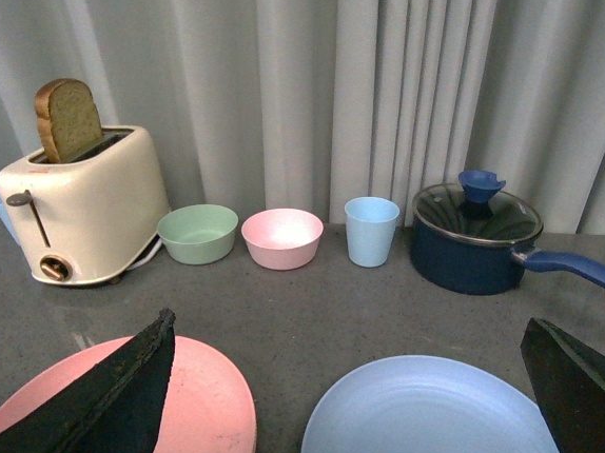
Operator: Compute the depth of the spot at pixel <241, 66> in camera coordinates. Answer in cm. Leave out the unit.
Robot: 62.5
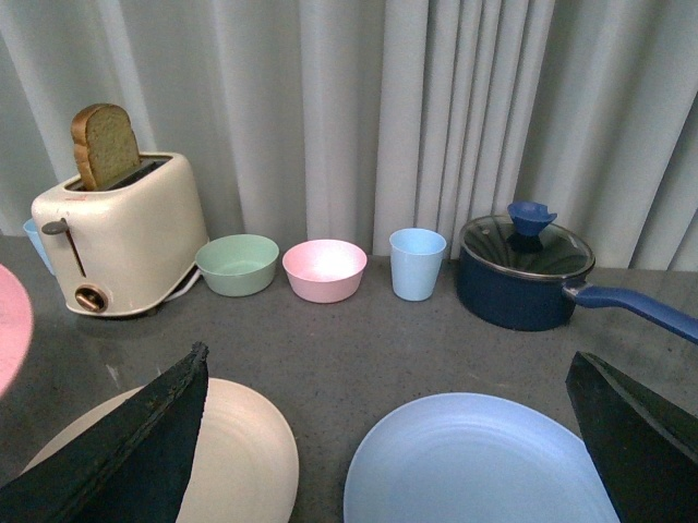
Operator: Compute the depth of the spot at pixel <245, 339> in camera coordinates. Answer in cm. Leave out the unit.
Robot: 53.4
